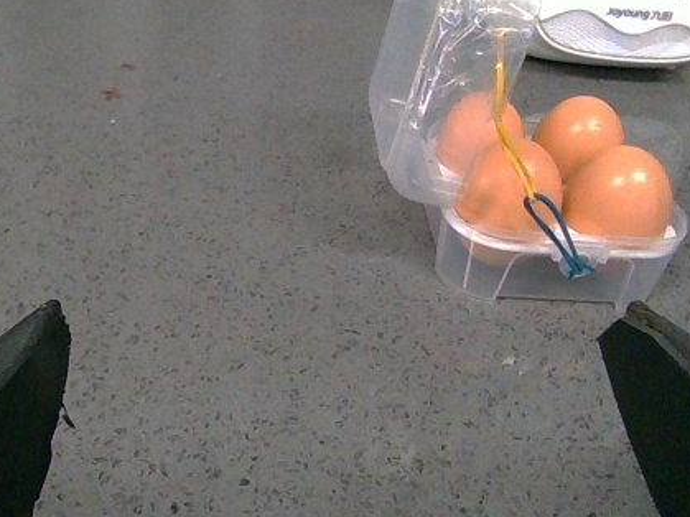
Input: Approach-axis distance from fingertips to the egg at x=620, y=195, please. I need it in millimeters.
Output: It's 141 mm.
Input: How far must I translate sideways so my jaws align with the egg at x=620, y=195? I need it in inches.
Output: I'd say 4.9 in to the right.
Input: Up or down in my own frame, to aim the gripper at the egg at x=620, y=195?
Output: Move the gripper down.
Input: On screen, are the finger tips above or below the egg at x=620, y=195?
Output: In the photo, the finger tips are below the egg at x=620, y=195.
